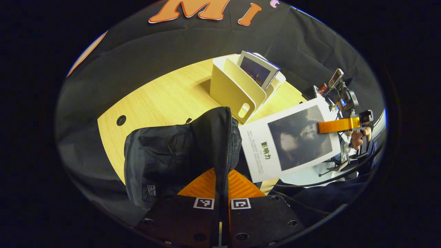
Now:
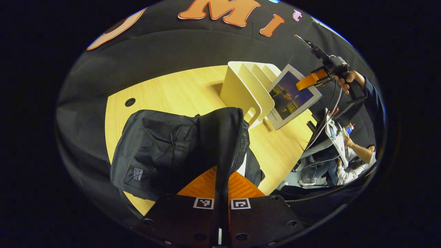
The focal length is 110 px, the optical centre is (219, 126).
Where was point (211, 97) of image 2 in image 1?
[201, 97]
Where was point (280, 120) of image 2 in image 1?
moved
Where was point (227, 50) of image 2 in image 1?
[206, 45]
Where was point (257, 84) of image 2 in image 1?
[245, 77]
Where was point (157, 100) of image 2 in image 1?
[148, 111]
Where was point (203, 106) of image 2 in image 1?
[195, 108]
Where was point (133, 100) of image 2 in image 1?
[123, 117]
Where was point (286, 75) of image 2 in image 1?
moved
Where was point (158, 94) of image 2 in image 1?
[147, 104]
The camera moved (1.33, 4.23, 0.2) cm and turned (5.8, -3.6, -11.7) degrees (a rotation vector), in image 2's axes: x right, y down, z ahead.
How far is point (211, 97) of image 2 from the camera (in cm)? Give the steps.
In image 1: (201, 97)
Lens distortion: too large to triangulate
Depth ~ 49.6 cm
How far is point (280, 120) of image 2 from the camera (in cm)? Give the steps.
In image 1: it moved, so can't triangulate
Depth ~ 37.2 cm
